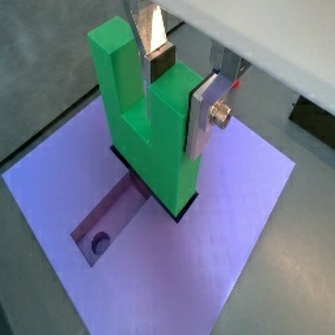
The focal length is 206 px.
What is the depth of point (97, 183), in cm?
21.5
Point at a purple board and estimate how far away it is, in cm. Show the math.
Position in the image: (237, 223)
Edges: (25, 157), (242, 265)
Size in the image = √((242 − 25)² + (265 − 157)²) = 242 px
Real size ≈ 24.1 cm
Depth = focal length × real size ÷ size in the image = 206 × 24.1 ÷ 242 = 20.5 cm
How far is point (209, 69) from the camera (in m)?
0.390
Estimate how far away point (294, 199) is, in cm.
26.7
